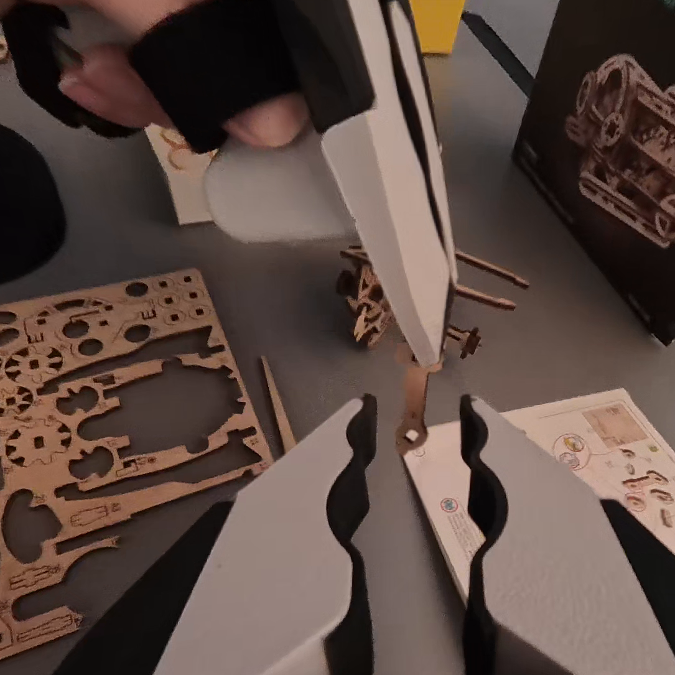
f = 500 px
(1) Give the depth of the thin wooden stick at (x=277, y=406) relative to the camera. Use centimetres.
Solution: 24.7
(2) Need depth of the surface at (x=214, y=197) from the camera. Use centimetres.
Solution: 15.4
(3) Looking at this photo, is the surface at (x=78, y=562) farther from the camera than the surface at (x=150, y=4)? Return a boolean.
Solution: true
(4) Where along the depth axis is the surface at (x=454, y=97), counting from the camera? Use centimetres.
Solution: 46.4
